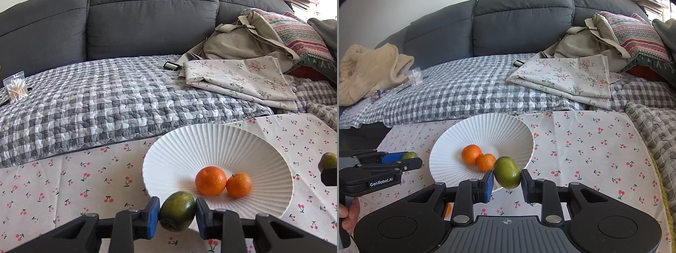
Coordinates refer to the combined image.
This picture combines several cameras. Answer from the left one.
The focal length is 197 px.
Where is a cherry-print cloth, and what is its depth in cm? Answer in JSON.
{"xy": [48, 188], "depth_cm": 27.4}
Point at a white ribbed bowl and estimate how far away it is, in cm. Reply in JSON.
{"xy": [180, 146], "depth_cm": 31.9}
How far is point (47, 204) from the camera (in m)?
0.252
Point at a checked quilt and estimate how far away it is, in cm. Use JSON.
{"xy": [101, 104], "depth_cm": 36.8}
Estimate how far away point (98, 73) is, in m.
0.543
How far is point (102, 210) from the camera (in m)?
0.254
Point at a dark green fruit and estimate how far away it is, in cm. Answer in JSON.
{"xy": [177, 211], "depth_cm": 13.6}
